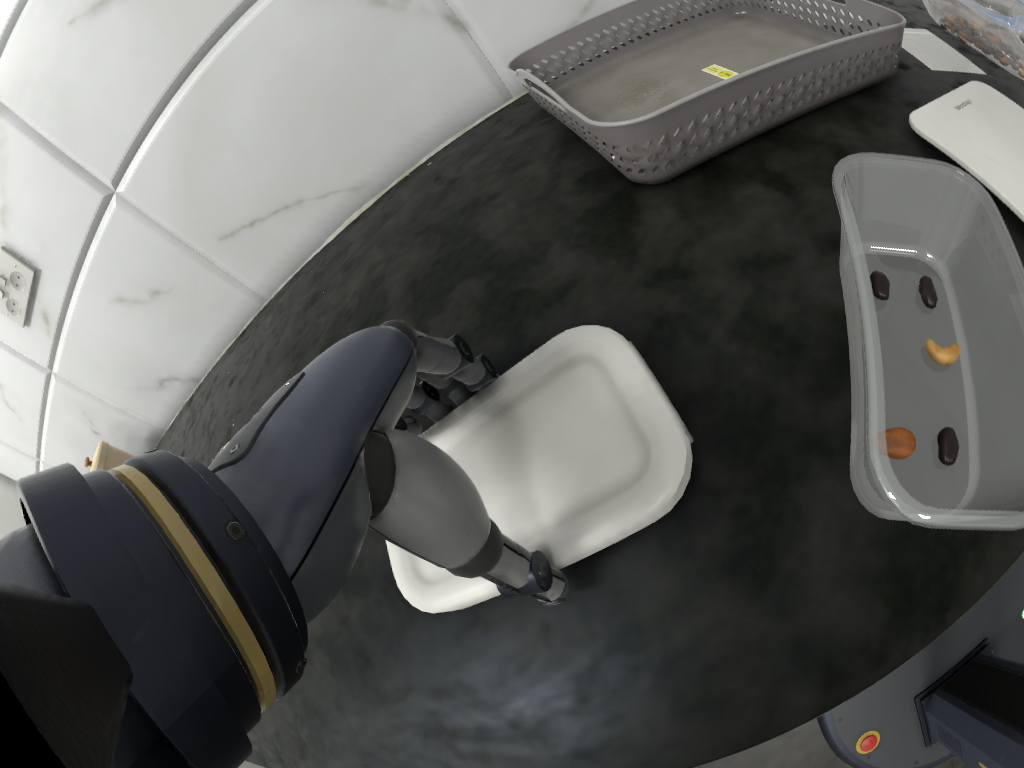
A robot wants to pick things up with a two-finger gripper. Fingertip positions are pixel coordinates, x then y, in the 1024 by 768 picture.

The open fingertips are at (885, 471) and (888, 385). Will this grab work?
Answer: No

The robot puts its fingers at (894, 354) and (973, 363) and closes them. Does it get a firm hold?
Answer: Yes

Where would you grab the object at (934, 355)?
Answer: [[934, 328], [934, 389]]

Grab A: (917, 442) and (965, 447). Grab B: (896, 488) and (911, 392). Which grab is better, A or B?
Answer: A

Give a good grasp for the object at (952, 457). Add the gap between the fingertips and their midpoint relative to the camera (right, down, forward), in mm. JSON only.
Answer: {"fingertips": [[916, 454], [968, 447]], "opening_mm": 32, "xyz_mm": [188, 29, 103]}

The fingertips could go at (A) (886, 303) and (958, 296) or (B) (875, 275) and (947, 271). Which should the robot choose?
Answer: A

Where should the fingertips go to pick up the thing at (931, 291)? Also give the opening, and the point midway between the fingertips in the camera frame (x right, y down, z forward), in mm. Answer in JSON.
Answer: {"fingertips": [[900, 299], [945, 296]], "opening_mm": 32, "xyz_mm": [210, -44, 127]}

